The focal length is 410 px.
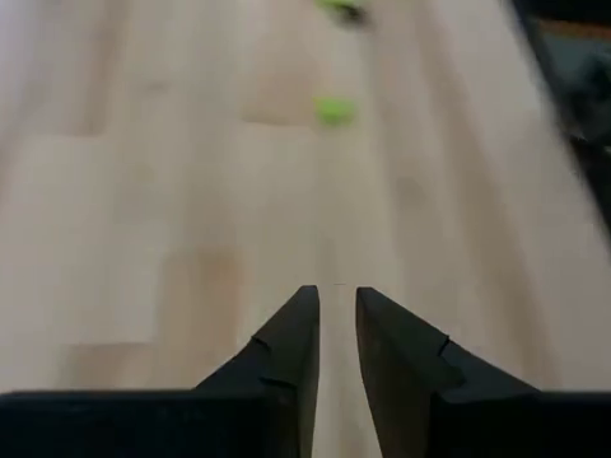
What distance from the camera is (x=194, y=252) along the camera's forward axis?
22.7cm

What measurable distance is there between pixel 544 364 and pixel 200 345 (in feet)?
0.603

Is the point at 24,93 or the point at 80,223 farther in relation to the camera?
the point at 24,93

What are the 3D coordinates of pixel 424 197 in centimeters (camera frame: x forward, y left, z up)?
(26.1, -7.5, 2.0)

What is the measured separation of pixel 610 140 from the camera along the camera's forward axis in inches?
10.51

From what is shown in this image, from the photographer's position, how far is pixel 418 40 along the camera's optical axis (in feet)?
1.072

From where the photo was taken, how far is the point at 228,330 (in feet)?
0.692

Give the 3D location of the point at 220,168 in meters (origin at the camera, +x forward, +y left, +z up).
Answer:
(0.253, 0.052, 0.037)

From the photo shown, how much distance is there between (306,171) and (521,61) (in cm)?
21.0

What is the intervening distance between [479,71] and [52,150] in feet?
0.998

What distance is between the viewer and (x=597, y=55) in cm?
27.3

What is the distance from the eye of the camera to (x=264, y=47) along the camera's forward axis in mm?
303

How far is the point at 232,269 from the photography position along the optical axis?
0.739ft

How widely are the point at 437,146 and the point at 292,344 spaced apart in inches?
9.47

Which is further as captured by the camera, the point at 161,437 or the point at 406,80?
the point at 406,80

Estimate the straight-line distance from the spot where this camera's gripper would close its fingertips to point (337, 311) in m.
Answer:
0.116

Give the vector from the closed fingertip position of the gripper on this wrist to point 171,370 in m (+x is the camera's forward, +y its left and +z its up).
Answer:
(0.089, 0.074, -0.049)

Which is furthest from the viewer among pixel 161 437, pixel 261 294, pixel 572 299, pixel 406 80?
pixel 406 80

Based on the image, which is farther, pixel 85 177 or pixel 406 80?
pixel 406 80

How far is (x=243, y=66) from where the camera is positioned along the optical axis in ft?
0.958

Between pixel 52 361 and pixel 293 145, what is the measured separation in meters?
0.178

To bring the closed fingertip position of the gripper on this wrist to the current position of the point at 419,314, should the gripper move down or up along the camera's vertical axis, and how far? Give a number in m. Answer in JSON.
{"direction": "down", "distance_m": 0.027}

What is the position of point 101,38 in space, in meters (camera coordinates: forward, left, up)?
(0.288, 0.144, 0.134)

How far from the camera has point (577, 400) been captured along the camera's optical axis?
1.38 inches

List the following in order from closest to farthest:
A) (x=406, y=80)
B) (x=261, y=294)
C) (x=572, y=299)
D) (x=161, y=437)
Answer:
1. (x=161, y=437)
2. (x=261, y=294)
3. (x=572, y=299)
4. (x=406, y=80)

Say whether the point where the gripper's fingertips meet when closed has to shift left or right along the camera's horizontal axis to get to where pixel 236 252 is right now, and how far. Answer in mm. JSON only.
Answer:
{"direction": "left", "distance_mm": 48}

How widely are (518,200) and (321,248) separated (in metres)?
0.137
